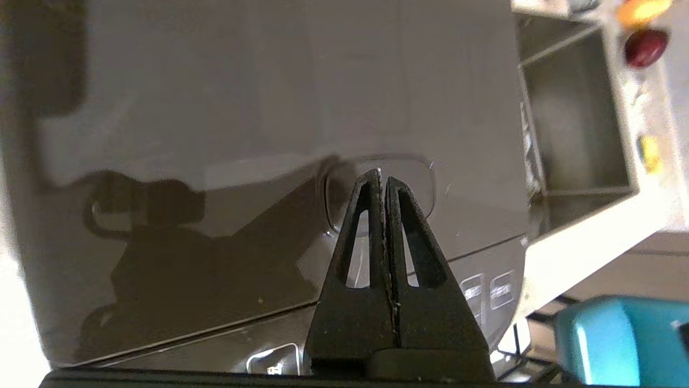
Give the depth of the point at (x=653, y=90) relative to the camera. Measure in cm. 83.2 cm.
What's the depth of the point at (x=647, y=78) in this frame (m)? 0.828 m.
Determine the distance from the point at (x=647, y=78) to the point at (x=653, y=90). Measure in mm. 34 mm.
